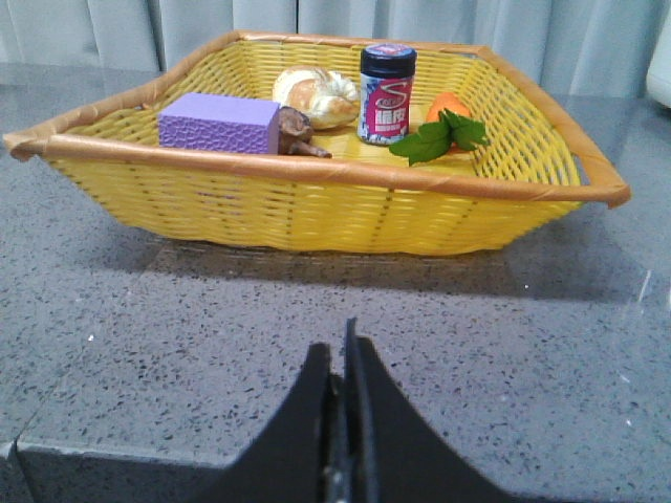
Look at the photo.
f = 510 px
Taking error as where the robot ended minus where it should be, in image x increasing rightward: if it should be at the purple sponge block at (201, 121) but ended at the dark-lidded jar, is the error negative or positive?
positive
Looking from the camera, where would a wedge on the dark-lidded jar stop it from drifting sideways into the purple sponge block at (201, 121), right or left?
left
